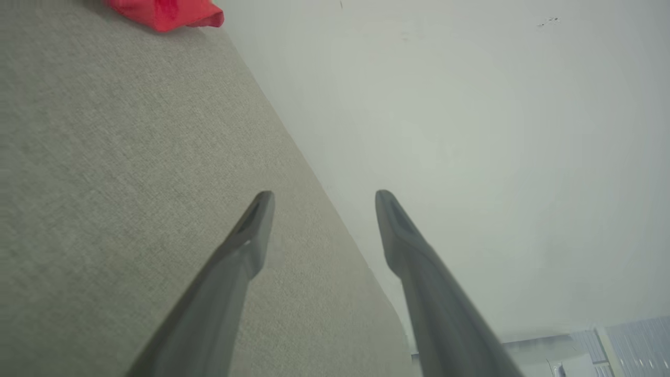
**Please give distance of the spot at pixel (414, 282) from the spot at pixel (256, 39). Measure in m.**
0.606 m

**is the spot at pixel (176, 248) further away than 0.1 m from cam
Reply YES or NO.**
YES

**In this picture, how far from the camera is the spot at pixel (414, 282) (m)?**
0.069 m

**Which of the spot at pixel (531, 162) and the spot at pixel (126, 285) is the camera farther from?**
the spot at pixel (531, 162)

**What's the length of the vector from the spot at pixel (176, 248) to the spot at pixel (126, 285) (m)?**
0.038 m

